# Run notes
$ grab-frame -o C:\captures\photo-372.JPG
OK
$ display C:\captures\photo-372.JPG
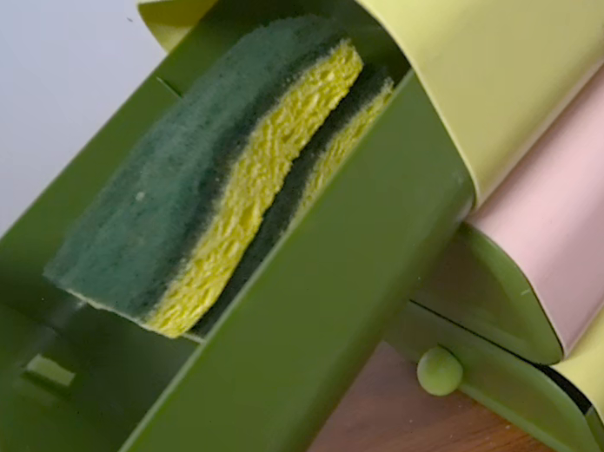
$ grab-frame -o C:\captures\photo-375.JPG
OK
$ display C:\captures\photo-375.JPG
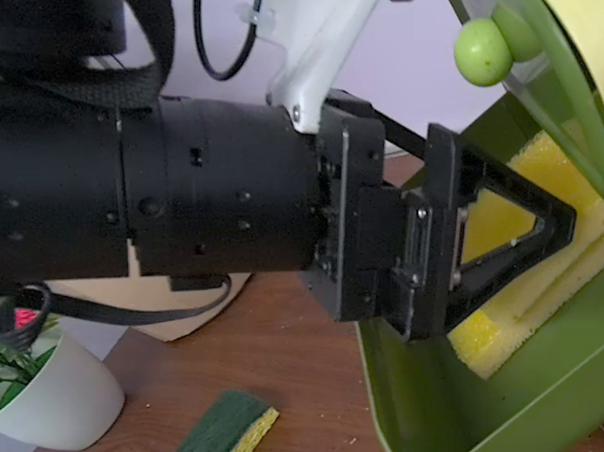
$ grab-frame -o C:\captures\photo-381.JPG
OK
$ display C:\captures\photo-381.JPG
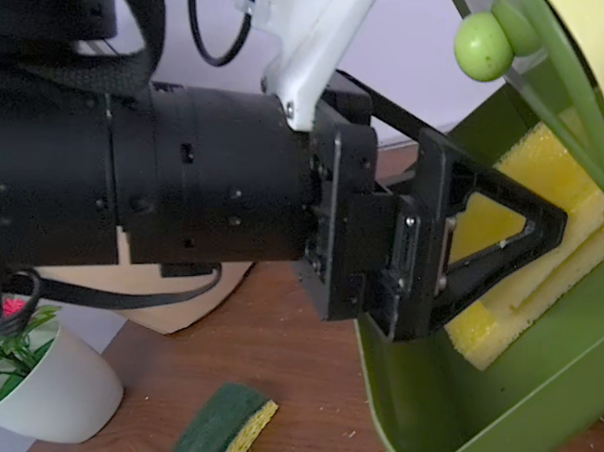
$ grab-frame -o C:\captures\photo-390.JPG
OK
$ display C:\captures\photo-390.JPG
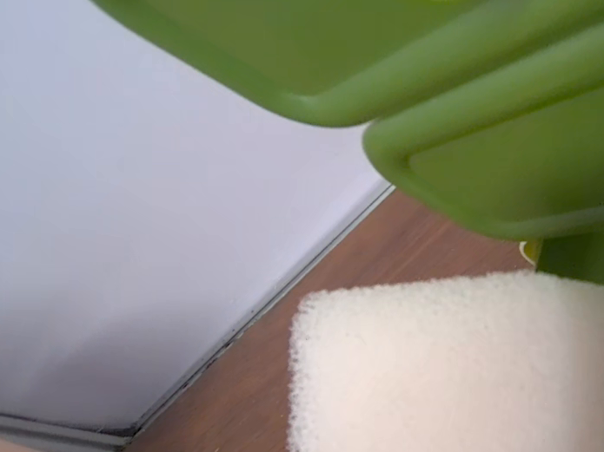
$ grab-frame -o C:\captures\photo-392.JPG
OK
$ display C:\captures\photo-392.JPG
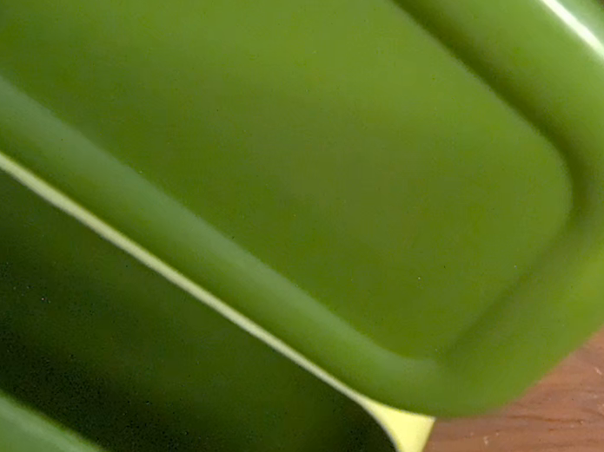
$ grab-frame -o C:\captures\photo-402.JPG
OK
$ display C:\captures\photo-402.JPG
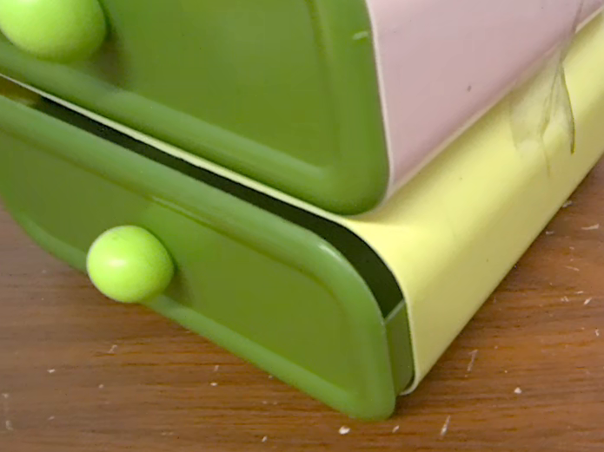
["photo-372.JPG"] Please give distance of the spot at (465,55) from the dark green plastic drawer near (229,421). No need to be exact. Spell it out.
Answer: Eleven centimetres
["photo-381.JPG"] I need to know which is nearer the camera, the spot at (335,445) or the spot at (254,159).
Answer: The spot at (254,159)
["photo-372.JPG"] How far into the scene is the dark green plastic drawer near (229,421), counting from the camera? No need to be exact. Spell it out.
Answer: Sixteen centimetres
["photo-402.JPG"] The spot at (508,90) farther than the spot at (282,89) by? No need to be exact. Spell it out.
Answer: Four centimetres
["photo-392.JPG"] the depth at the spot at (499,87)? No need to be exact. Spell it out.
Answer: Seven centimetres
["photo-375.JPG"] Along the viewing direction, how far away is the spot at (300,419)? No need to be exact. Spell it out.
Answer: Fifty centimetres
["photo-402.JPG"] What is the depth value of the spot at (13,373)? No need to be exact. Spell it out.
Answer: Twenty-seven centimetres
